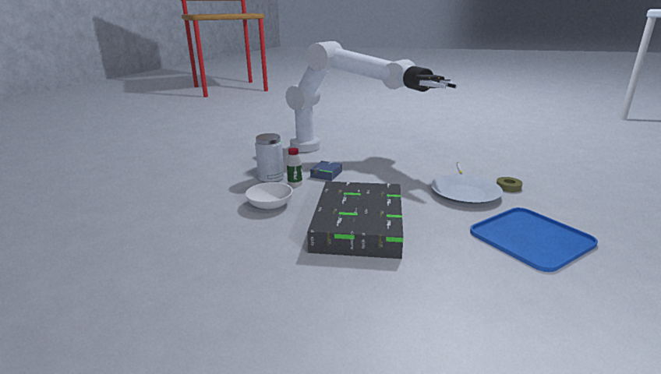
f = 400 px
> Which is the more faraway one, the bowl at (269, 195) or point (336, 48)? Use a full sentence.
Of the bowl at (269, 195) and point (336, 48), the one farther from the camera is point (336, 48).
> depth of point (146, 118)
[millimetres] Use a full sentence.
From the lens, point (146, 118) is about 1972 mm away.
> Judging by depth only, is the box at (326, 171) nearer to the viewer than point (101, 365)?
no
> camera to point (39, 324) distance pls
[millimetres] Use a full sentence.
Along the camera's viewing axis, point (39, 324) is 674 mm out.
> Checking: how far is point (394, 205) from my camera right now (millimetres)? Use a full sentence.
The camera is separated from point (394, 205) by 943 mm.
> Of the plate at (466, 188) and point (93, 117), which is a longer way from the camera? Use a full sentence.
Comparing the plate at (466, 188) with point (93, 117), the object at greater depth is point (93, 117).
